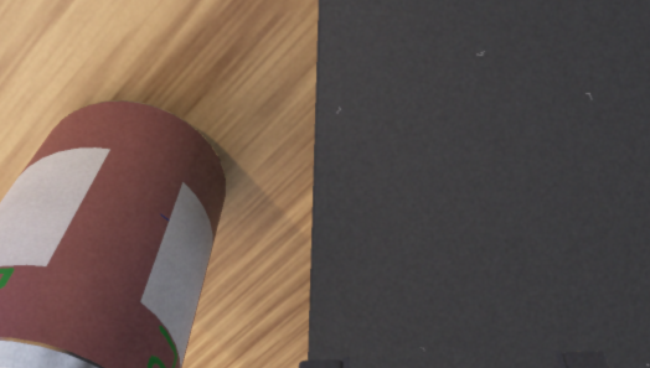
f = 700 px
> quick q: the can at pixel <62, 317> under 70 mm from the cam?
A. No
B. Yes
A
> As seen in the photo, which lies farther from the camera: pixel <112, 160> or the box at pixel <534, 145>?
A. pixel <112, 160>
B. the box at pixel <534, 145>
A
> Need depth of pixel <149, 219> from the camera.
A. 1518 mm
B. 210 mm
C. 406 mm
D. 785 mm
B
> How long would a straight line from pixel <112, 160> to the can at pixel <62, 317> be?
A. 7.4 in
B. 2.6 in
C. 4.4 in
B
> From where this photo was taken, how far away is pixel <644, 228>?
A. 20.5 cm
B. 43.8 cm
A
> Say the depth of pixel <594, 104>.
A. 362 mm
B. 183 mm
B
